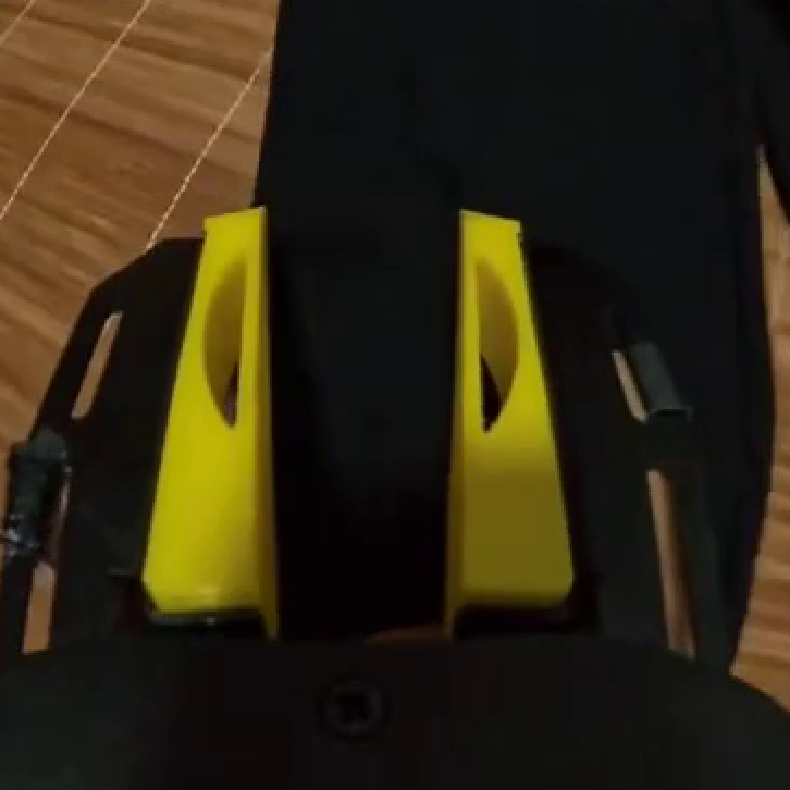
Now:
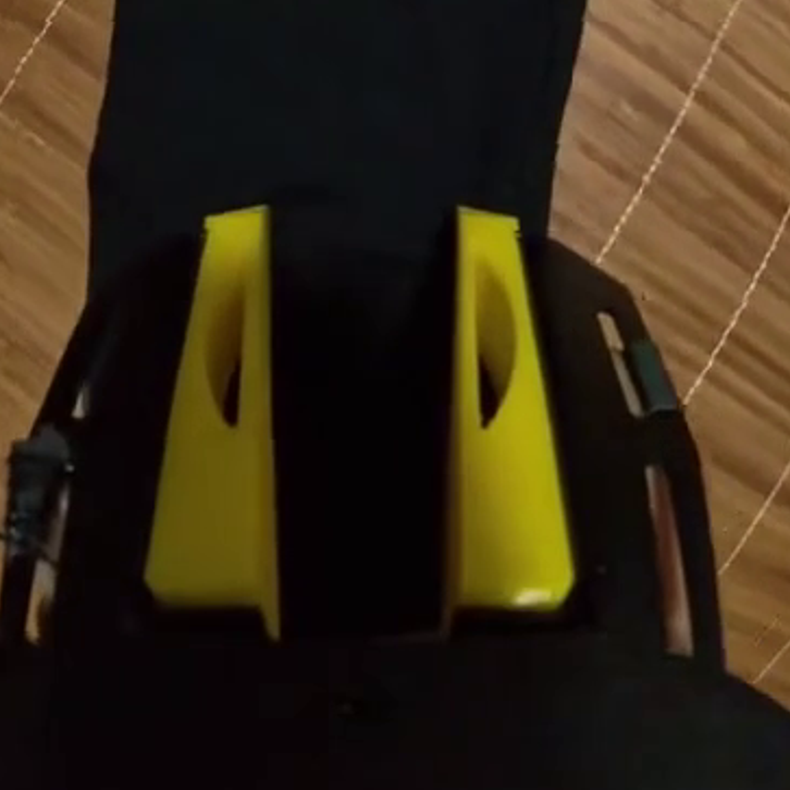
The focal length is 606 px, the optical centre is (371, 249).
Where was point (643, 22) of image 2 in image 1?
hidden
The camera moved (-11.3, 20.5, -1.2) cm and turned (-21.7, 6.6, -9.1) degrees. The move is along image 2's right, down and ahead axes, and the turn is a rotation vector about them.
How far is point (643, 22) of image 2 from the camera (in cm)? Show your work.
In image 1: hidden, so can't triangulate
Depth: about 22.9 cm
